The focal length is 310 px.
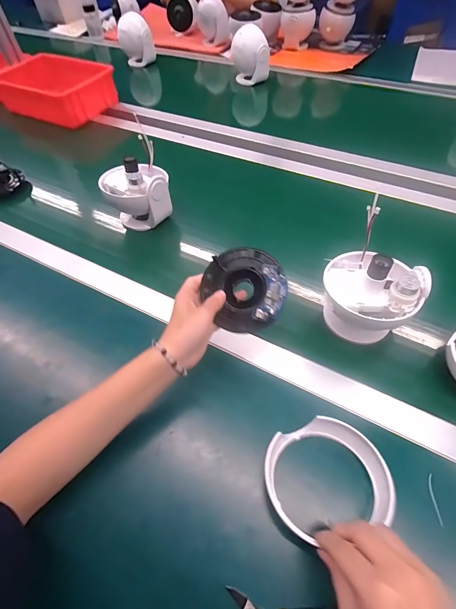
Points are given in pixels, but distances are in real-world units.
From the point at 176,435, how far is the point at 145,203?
0.371 metres

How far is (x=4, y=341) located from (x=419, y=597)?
52.5 cm

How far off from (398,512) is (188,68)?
149.4 cm

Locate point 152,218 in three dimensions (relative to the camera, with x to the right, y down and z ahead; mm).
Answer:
(-134, -153, 553)

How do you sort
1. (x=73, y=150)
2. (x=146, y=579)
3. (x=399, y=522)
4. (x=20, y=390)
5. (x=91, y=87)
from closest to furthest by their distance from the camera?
(x=146, y=579), (x=399, y=522), (x=20, y=390), (x=91, y=87), (x=73, y=150)

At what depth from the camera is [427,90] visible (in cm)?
90.9

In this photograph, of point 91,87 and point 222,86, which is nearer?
point 91,87

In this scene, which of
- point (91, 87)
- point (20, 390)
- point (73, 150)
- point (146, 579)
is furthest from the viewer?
point (73, 150)

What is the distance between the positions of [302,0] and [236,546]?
55.89 inches

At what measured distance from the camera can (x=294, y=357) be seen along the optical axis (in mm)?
457

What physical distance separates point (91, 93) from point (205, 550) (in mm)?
990

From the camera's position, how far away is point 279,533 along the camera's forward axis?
1.024 ft

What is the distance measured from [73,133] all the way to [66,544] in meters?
1.226

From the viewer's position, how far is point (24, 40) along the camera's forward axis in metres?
1.268

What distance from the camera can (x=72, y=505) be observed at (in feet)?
0.973

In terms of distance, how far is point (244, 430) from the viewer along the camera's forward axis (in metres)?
0.368

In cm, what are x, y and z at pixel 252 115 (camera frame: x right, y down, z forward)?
(7.9, -60.5, 99.8)

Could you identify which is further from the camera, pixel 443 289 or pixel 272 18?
pixel 272 18

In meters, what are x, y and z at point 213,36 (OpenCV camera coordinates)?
(-0.052, -0.935, 1.088)

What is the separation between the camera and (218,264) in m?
0.384

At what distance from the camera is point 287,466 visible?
337 mm

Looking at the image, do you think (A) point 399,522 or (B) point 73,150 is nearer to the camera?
(A) point 399,522

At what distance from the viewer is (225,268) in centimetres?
38.2
